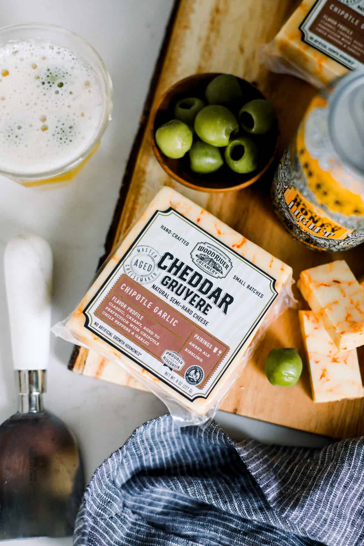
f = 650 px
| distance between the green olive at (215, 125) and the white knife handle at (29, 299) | 15.4 centimetres |
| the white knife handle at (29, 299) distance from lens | 39.8 centimetres |
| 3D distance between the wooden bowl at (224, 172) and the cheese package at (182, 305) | 8.4 centimetres |
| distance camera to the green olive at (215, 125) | 35.0 centimetres |
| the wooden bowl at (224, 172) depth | 38.4 centimetres |
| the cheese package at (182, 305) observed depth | 36.1 centimetres |
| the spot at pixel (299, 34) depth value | 38.2 centimetres |
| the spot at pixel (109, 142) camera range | 43.2 centimetres |
